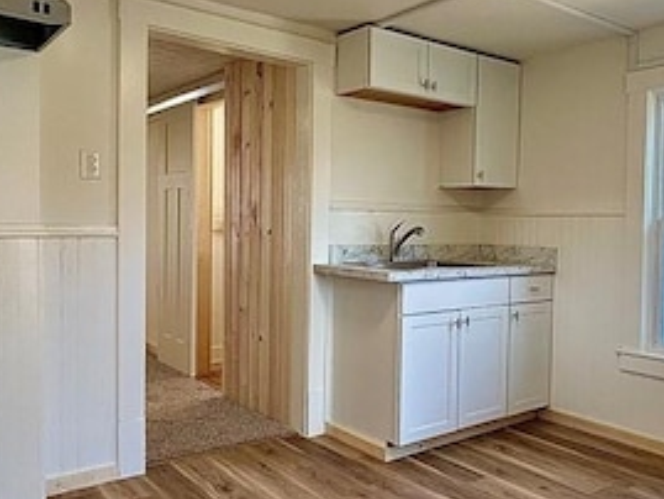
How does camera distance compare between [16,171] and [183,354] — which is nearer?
[16,171]

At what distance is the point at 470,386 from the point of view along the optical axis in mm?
3504

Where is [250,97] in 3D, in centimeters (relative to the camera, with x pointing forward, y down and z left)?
(428, -97, 47)

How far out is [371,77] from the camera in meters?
3.52

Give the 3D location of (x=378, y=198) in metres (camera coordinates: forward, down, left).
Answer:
(4.03, -0.32, -0.33)

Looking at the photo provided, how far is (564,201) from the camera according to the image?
12.4ft

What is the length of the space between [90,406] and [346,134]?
1.97 metres

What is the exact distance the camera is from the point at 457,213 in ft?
14.3

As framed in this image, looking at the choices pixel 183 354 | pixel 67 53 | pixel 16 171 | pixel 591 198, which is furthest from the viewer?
pixel 183 354

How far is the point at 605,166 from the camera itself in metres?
3.53

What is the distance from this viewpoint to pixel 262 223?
416cm

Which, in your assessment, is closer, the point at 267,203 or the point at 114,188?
the point at 114,188

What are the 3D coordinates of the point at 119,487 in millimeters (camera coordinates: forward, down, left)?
(3106, 1065, 905)

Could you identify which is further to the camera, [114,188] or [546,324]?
[546,324]

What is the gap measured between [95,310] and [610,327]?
8.76 feet

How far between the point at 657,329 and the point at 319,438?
1.98 meters

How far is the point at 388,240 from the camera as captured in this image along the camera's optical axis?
406cm

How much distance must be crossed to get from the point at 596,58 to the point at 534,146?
665 millimetres

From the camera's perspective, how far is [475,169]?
3.95 metres

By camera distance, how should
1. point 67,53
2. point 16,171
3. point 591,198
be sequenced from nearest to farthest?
1. point 16,171
2. point 67,53
3. point 591,198

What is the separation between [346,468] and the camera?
128 inches

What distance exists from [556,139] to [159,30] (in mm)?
2306

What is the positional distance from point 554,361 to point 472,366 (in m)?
0.69
